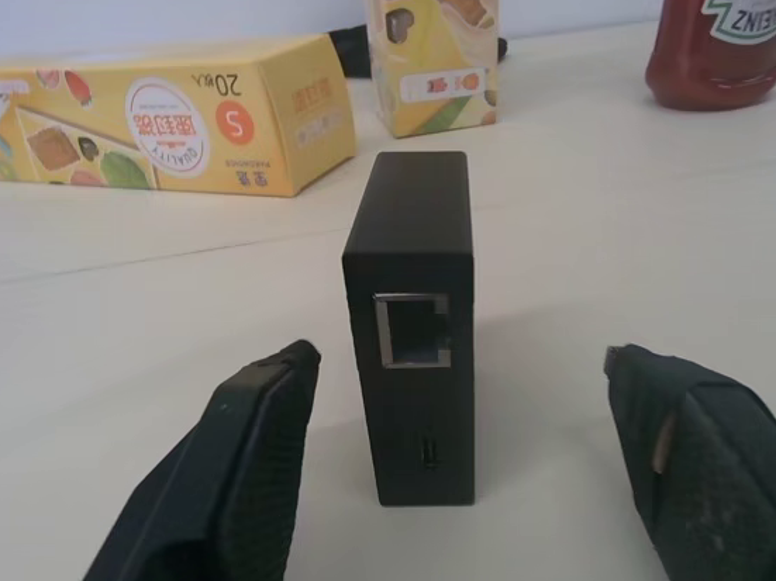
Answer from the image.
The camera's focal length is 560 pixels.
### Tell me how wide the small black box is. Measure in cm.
Maybe 1.9 centimetres.

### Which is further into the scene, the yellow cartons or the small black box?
That would be the yellow cartons.

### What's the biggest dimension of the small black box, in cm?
Estimated 7.8 centimetres.

